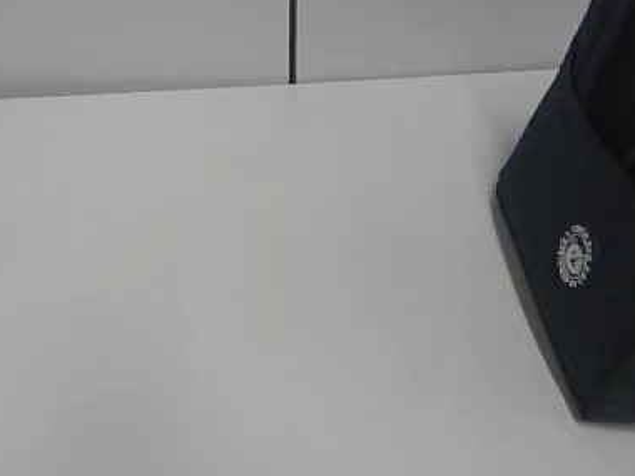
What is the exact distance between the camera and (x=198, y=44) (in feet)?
2.259

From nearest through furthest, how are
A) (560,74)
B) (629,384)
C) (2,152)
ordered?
1. (629,384)
2. (560,74)
3. (2,152)

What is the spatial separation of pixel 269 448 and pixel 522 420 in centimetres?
13.6

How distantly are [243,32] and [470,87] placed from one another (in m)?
0.202

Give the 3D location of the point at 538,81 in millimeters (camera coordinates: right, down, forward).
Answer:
(193, -137, 730)

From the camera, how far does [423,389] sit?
1.505ft

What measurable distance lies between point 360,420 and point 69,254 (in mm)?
226

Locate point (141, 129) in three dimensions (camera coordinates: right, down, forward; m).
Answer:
(-0.142, -0.087, 0.655)

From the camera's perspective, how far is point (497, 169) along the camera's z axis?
0.627 m

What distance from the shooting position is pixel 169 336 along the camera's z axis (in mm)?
482

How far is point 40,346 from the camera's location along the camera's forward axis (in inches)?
18.62

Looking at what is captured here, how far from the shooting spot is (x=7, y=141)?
63.7 cm

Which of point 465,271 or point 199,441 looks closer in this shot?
point 199,441

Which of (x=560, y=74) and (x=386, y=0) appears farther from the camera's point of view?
(x=386, y=0)

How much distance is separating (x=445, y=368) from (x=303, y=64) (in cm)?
34.4

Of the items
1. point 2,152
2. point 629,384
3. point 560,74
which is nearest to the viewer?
point 629,384

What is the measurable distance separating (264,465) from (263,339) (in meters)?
0.086

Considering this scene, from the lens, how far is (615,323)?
401 millimetres

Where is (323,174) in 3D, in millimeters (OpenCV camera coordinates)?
(4, -48, 614)

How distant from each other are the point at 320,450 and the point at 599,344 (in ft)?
0.488

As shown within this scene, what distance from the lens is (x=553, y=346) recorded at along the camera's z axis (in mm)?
462

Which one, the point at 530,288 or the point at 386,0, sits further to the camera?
the point at 386,0

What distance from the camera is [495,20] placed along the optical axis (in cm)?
71.9
